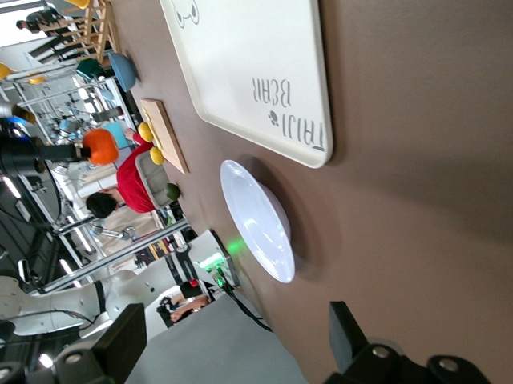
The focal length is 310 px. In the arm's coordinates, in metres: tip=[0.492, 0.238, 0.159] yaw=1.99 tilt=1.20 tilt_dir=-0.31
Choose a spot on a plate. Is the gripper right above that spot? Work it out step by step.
Plate: at (256, 220)
Going straight down, the gripper lands at: (435, 188)
Gap right in the picture ~ -0.218 m
Gap up in the picture ~ -0.299 m
Picture right, in the arm's axes = (cos(yaw), sin(yaw)) = (cos(1.99), sin(1.99)) = (-0.407, 0.913)
Picture up, in the arm's axes = (-sin(yaw), cos(yaw)) = (-0.913, -0.407)
Move = gap right * picture right + gap up * picture up = -0.218 * (-0.407, 0.913) + (-0.299) * (-0.913, -0.407) = (0.362, -0.077) m
New position = tip + move = (0.492, 0.238) + (0.362, -0.077) = (0.854, 0.161) m
Length of the move = sqrt(0.362**2 + (-0.077)**2) = 0.370 m
Lined up (within 0.02 m)? 0.370 >= 0.02, so no
